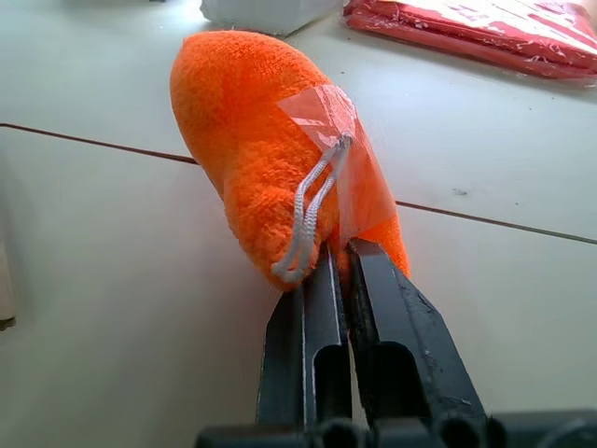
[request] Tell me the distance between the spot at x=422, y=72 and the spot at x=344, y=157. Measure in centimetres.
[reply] Somewhere around 23.7 centimeters.
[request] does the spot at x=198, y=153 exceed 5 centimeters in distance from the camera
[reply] yes
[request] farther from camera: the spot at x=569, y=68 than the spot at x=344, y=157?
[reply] yes
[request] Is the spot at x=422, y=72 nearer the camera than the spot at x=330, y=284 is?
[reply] no
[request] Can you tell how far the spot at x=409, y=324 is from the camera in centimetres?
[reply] Looks like 6.5 centimeters.
